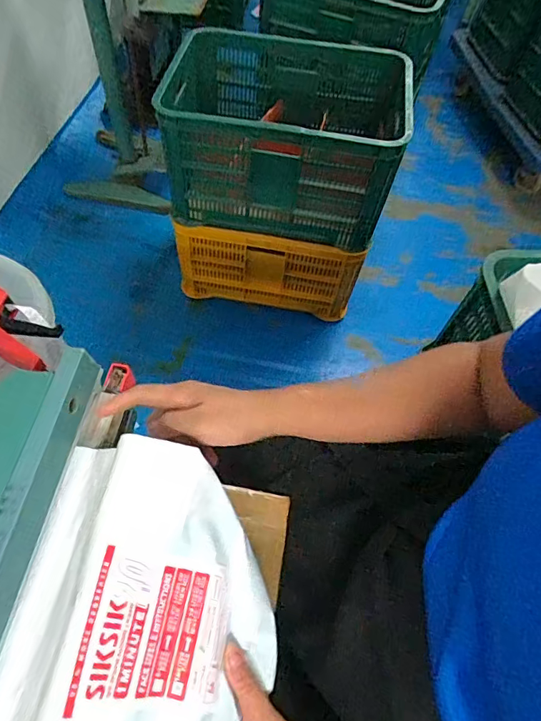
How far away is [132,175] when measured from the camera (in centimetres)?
151.0

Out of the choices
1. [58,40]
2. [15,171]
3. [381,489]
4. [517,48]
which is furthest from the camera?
[517,48]

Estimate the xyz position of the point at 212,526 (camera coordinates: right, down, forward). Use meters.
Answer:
(-0.047, 0.134, 0.368)

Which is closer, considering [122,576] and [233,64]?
[122,576]

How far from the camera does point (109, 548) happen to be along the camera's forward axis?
312mm

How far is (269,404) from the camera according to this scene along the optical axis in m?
0.389

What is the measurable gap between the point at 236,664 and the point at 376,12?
4.645 ft

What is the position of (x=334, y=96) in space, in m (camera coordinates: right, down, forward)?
(0.155, -0.650, 1.083)

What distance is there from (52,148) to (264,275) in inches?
35.17

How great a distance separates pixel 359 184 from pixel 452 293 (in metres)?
0.679

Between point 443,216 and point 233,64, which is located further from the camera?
point 443,216

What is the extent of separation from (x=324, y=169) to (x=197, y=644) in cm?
85.2

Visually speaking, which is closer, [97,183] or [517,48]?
[97,183]

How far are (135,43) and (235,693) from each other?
4.667 feet

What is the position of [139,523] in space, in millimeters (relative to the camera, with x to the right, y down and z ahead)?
(-97, 119, 331)

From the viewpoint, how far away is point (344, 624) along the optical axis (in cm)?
40.8

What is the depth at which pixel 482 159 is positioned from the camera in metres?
1.669

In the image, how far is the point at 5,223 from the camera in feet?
4.245

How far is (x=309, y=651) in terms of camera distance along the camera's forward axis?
42.4cm

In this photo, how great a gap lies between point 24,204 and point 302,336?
0.985 metres

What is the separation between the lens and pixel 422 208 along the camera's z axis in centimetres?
164.6

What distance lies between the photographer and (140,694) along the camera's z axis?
0.311 meters

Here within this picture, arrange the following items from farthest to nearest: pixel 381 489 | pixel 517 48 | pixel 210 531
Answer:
pixel 517 48
pixel 381 489
pixel 210 531
